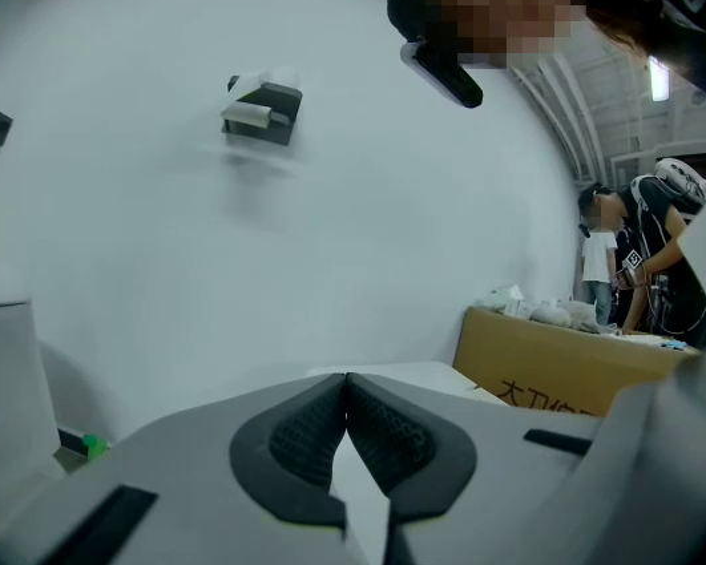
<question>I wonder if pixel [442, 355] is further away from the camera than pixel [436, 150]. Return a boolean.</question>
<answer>True</answer>
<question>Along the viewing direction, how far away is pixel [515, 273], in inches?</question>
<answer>36.9 inches</answer>
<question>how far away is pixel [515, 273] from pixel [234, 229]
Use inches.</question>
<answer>50.8 inches</answer>
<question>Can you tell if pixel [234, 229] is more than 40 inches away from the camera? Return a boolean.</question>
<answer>False</answer>
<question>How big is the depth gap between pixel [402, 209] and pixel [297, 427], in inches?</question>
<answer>22.0 inches</answer>
